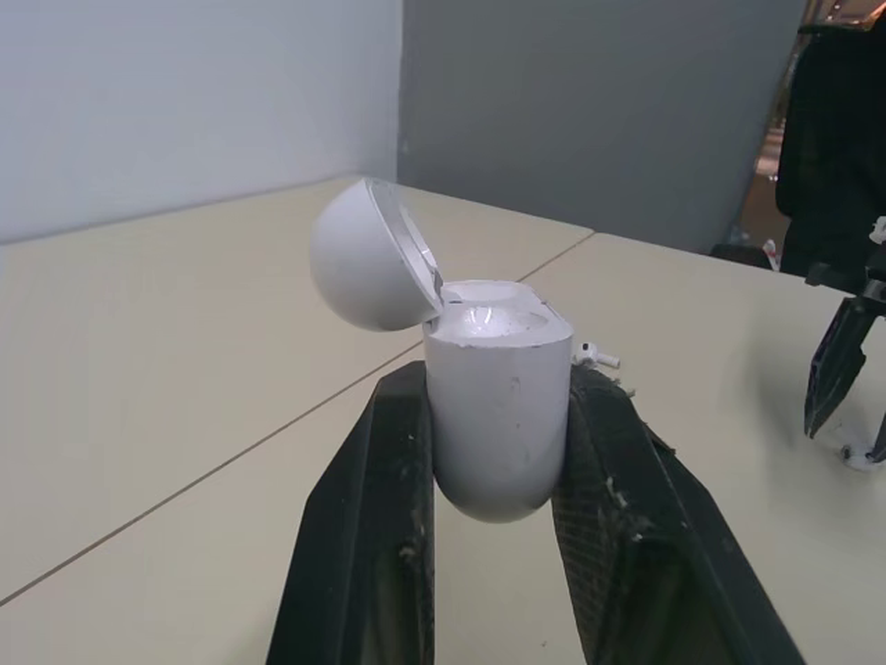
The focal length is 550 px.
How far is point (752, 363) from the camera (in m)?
0.371
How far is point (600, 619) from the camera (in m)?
0.065
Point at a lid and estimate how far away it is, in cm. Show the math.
Pixel: (374, 266)
Endpoints: (334, 199), (406, 327)
Apparent size = sqrt((406 - 334)^2 + (327 - 199)^2) = 147 px
Real size: about 2.0 cm
Distance from the camera = focal length * real size / apparent size = 550 * 2.0 / 147 = 7.5 cm
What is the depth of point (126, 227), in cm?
54.8
